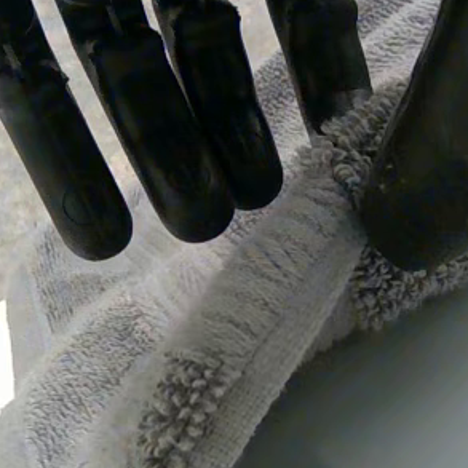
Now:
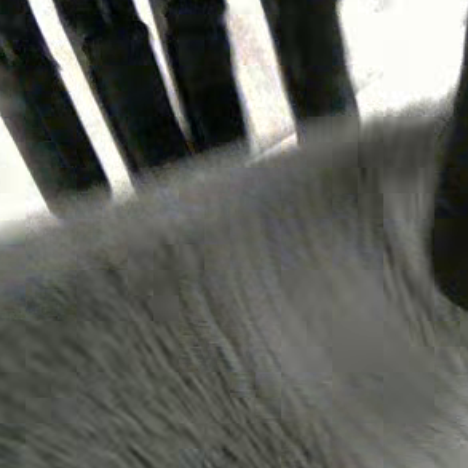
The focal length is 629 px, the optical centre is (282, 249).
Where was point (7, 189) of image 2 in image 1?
out of view
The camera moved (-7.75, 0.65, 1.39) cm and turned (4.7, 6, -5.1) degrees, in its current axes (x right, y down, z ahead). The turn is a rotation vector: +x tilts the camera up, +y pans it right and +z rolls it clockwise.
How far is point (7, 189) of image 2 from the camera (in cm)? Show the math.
Match in image 1: out of view, so can't triangulate
Estimated depth ≈ 46.5 cm
